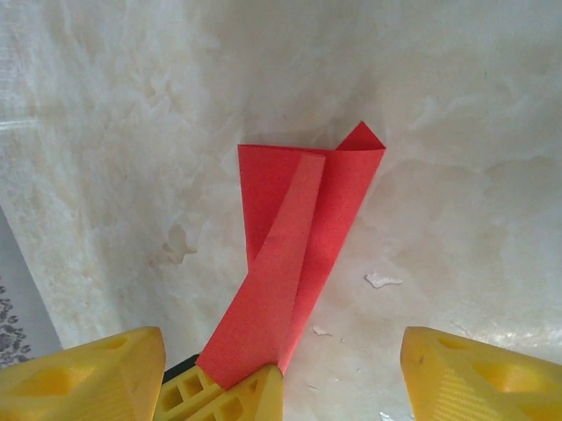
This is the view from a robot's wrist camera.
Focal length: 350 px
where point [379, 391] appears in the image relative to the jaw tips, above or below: below
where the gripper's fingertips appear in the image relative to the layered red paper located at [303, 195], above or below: below
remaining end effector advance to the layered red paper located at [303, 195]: 5 centimeters
